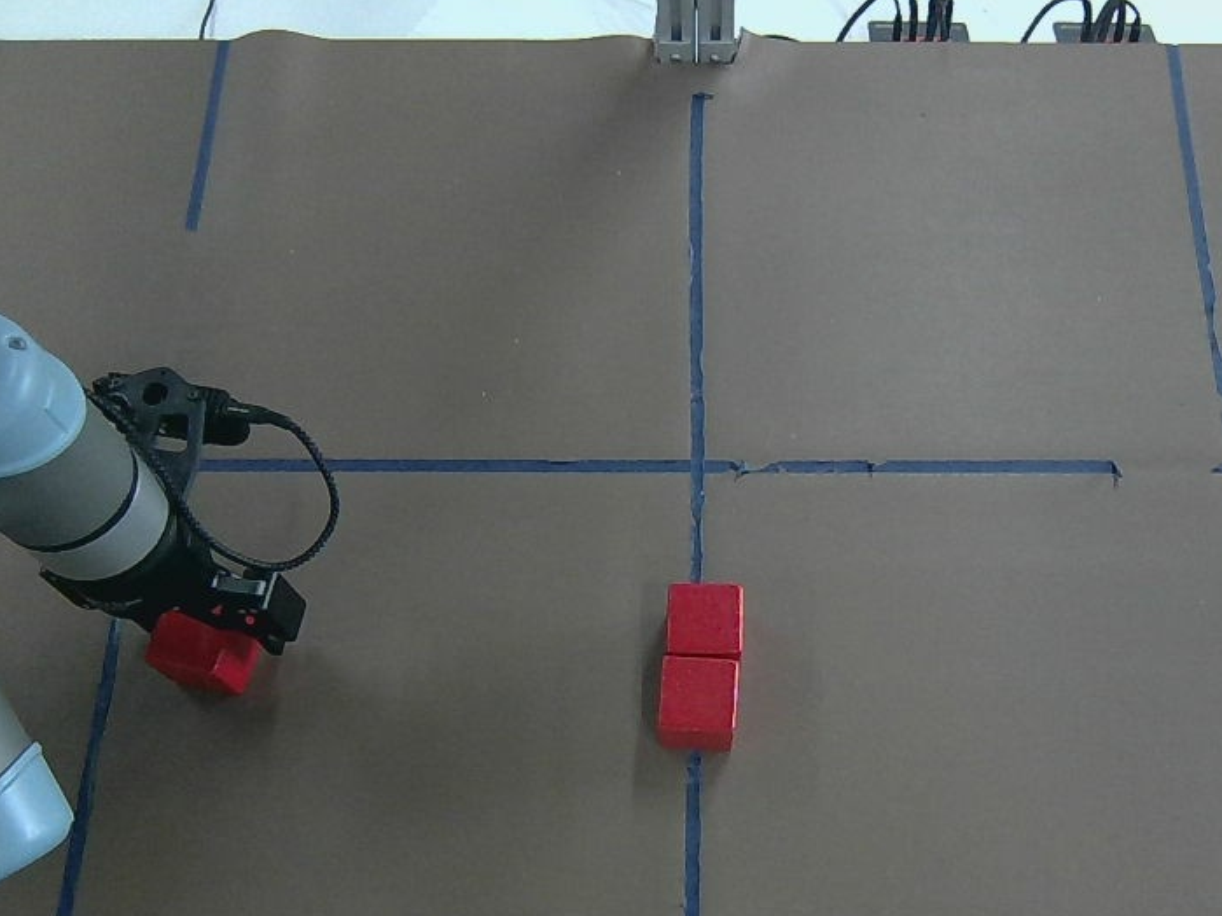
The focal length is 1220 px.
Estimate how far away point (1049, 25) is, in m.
1.157
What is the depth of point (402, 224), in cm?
97.3
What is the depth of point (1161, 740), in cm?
82.6
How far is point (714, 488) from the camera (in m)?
0.893
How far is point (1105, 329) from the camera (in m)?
0.941
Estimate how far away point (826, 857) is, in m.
0.796
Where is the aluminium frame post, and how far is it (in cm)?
(693, 23), 99.2 cm
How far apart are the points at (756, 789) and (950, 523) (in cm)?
24.2
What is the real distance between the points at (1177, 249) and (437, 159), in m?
0.597
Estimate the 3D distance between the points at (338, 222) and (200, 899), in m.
0.529
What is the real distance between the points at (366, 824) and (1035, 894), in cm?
43.9
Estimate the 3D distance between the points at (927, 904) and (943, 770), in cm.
9.0
